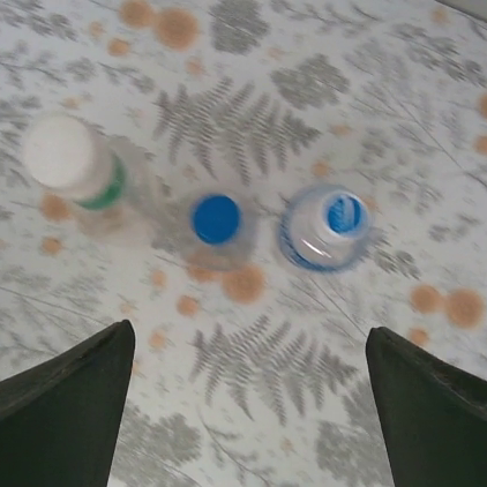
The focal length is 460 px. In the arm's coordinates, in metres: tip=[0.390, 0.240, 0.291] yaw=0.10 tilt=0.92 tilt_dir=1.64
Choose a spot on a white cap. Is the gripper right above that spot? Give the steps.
White cap: pixel (59, 150)
Spot straight below the gripper: (242, 310)
Error right in the picture ≈ -0.094 m
Error up in the picture ≈ 0.085 m
Picture right, in the arm's axes = (cos(yaw), sin(yaw)) = (cos(0.10), sin(0.10)) = (0.995, 0.100)
Picture up, in the arm's axes = (-sin(yaw), cos(yaw)) = (-0.100, 0.995)
Move = error right * picture right + error up * picture up = -0.094 * (0.995, 0.100) + 0.085 * (-0.100, 0.995) = (-0.102, 0.075) m
New position = tip + move = (0.390, 0.240) + (-0.102, 0.075) = (0.288, 0.315) m
Length of the move = sqrt((-0.102)^2 + 0.075^2) = 0.127 m
Lined up (within 0.02 m)? 0.127 >= 0.02, so no
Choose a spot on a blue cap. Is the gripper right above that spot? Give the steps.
Blue cap: pixel (343, 214)
Spot straight below the gripper: (242, 310)
Error right in the picture ≈ 0.060 m
Error up in the picture ≈ 0.062 m
Picture right, in the arm's axes = (cos(yaw), sin(yaw)) = (cos(0.10), sin(0.10)) = (0.995, 0.100)
Picture up, in the arm's axes = (-sin(yaw), cos(yaw)) = (-0.100, 0.995)
Move = error right * picture right + error up * picture up = 0.060 * (0.995, 0.100) + 0.062 * (-0.100, 0.995) = (0.053, 0.068) m
New position = tip + move = (0.390, 0.240) + (0.053, 0.068) = (0.443, 0.308) m
Length of the move = sqrt(0.053^2 + 0.068^2) = 0.086 m
Lined up (within 0.02 m)? 0.086 >= 0.02, so no
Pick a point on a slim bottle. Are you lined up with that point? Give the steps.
Slim bottle: pixel (109, 185)
Spot straight below the gripper: (242, 310)
Error right in the picture ≈ -0.077 m
Error up in the picture ≈ 0.074 m
Picture right, in the arm's axes = (cos(yaw), sin(yaw)) = (cos(0.10), sin(0.10)) = (0.995, 0.100)
Picture up, in the arm's axes = (-sin(yaw), cos(yaw)) = (-0.100, 0.995)
Move = error right * picture right + error up * picture up = -0.077 * (0.995, 0.100) + 0.074 * (-0.100, 0.995) = (-0.084, 0.066) m
New position = tip + move = (0.390, 0.240) + (-0.084, 0.066) = (0.306, 0.306) m
Length of the move = sqrt((-0.084)^2 + 0.066^2) = 0.107 m
Lined up (within 0.02 m)? 0.107 >= 0.02, so no
